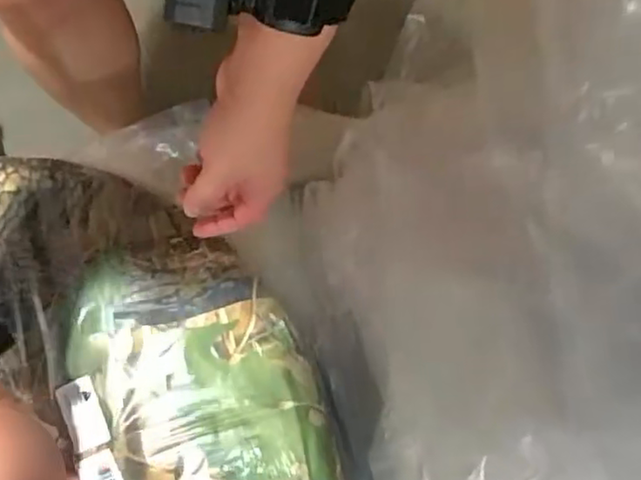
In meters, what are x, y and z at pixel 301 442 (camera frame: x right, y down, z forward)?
(-0.014, 0.141, 0.448)

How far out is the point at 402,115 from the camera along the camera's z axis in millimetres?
447

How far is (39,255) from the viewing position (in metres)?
0.483

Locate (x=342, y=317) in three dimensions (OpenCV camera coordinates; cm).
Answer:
(1.5, 5.9, 49.5)

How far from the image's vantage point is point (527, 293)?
0.315 meters

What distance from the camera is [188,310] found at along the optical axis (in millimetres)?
474

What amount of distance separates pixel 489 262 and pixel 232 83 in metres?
0.176

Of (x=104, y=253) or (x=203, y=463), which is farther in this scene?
(x=104, y=253)

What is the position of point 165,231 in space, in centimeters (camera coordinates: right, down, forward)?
(-12.2, -0.7, 50.2)

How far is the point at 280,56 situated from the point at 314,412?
9.56 inches

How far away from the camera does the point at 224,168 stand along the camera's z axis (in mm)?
391

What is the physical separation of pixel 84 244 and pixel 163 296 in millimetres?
77

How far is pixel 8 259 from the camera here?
481 mm

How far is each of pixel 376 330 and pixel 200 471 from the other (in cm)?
15.4

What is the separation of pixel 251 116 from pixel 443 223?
0.127 m

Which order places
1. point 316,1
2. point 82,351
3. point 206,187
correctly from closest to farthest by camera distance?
point 316,1 → point 206,187 → point 82,351

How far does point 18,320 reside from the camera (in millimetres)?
464

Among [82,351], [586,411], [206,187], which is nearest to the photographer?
[586,411]

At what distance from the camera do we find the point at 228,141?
38.6cm

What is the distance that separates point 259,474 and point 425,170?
0.746 feet

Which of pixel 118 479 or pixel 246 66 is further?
pixel 118 479

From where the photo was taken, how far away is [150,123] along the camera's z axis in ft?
2.031

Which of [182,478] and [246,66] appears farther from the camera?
[182,478]
